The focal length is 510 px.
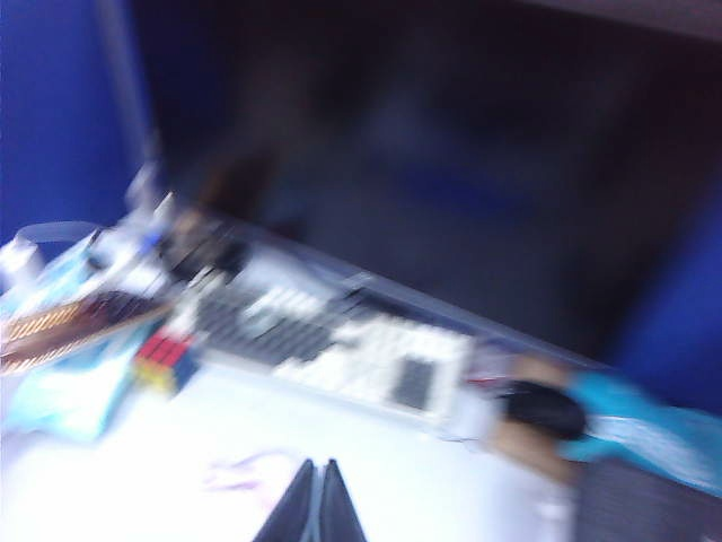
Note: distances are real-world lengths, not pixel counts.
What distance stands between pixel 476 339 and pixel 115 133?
67.4 cm

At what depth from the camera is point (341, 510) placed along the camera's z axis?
0.265 feet

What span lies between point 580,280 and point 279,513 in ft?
1.606

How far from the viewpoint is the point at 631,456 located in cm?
60.9

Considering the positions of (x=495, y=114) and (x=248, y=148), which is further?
(x=248, y=148)

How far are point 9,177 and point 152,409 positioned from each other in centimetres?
37.8

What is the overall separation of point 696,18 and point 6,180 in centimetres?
81.2

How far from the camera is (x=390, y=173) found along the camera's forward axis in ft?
1.754

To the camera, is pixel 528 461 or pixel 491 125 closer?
pixel 491 125

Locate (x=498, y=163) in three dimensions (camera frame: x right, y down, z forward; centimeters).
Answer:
(12.0, -9.8, 47.3)

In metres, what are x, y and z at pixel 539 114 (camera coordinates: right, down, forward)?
(0.144, -0.129, 0.429)

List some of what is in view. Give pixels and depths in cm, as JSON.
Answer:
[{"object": "wipes", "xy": [244, 473], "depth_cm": 64.7}]

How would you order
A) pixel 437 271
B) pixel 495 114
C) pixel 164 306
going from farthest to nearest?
pixel 164 306 > pixel 437 271 > pixel 495 114

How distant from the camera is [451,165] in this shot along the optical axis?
496mm

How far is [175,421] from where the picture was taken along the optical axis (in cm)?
69.3

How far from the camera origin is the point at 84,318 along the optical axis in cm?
72.3

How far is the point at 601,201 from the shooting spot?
1.488 feet

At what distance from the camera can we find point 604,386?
0.702m
